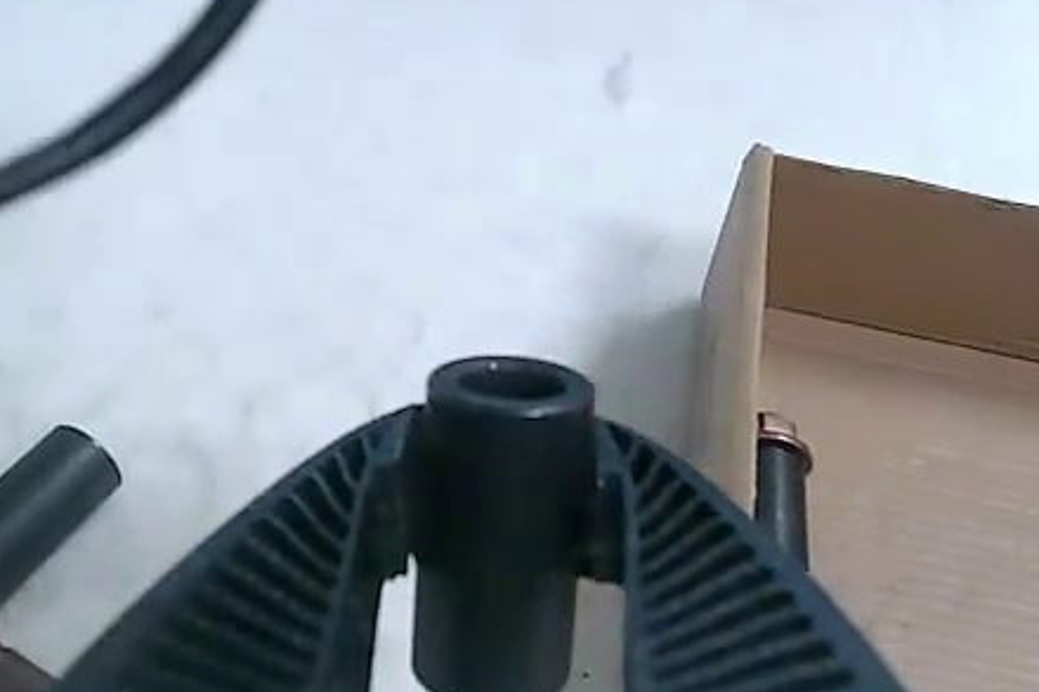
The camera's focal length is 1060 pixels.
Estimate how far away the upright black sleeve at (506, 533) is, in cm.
12.4
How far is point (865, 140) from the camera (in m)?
0.324
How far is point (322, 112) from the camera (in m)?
0.298
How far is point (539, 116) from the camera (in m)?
0.309
